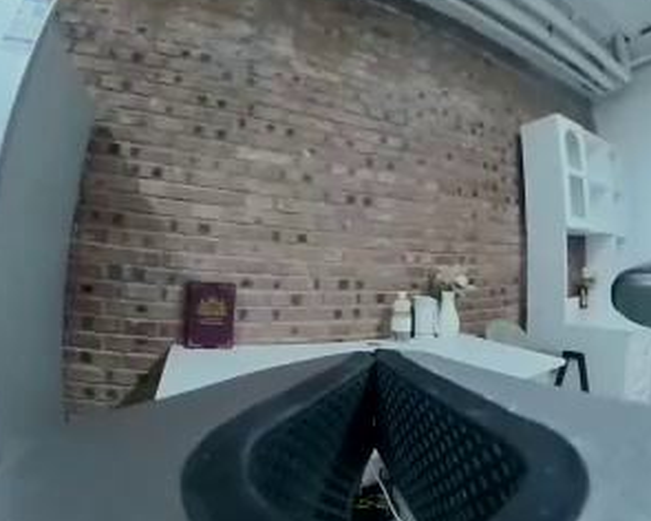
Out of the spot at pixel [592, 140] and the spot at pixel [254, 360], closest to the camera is the spot at pixel [254, 360].
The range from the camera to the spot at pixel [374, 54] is 1.4 m.
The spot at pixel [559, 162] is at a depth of 1.5 m.
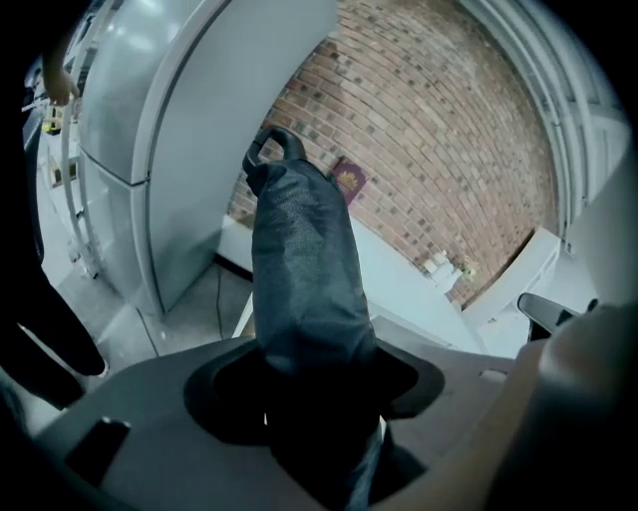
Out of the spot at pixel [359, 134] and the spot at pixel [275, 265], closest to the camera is the spot at pixel [275, 265].
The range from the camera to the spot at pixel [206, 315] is 0.7 m.
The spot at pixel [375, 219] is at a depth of 0.8 m.
